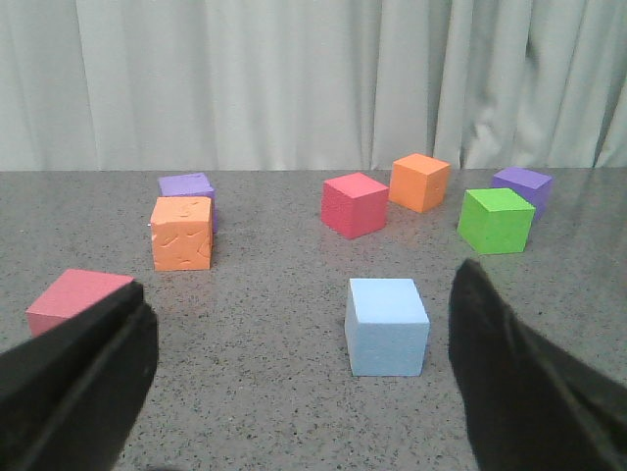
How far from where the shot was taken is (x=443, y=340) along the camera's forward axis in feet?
1.494

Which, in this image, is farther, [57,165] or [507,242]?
[57,165]

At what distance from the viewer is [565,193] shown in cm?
76.6

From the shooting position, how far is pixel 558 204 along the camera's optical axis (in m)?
0.731

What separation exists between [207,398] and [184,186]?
280mm

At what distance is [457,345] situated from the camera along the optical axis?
0.342 ft

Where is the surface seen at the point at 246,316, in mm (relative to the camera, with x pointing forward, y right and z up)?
(471, -66, -100)

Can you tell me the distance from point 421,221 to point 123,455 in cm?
45.9

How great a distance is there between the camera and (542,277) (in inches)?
21.82

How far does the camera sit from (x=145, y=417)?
0.365 metres

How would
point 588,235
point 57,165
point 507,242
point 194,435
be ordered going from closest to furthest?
point 194,435
point 507,242
point 588,235
point 57,165

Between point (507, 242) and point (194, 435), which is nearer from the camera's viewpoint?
point (194, 435)

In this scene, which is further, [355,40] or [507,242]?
[355,40]

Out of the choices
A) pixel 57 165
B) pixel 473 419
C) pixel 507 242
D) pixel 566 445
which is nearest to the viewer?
pixel 566 445

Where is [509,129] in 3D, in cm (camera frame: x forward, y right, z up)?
(82.3, 33.3, 14.4)

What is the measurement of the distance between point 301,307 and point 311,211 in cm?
21.4

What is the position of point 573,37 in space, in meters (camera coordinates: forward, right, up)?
(0.768, 0.411, 0.278)

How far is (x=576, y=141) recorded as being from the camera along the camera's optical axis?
2.853 feet

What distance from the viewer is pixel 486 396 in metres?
0.092

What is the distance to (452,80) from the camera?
76.5cm

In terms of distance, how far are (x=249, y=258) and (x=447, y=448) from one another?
0.296 m

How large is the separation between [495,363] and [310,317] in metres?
0.394

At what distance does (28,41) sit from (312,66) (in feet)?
1.325
